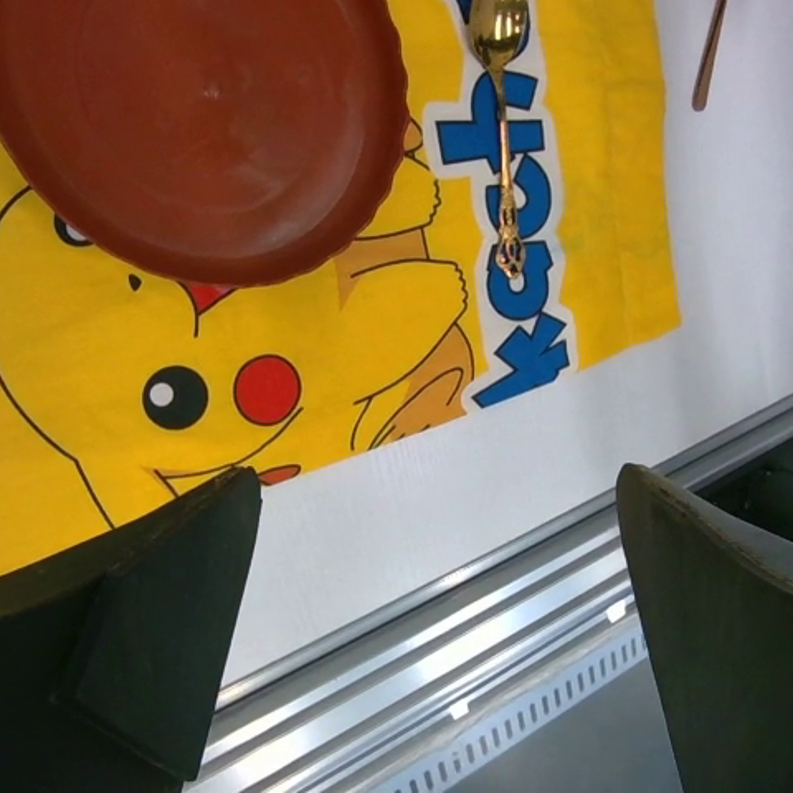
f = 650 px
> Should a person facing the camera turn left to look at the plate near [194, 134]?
No
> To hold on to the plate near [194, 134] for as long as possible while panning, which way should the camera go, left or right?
Left
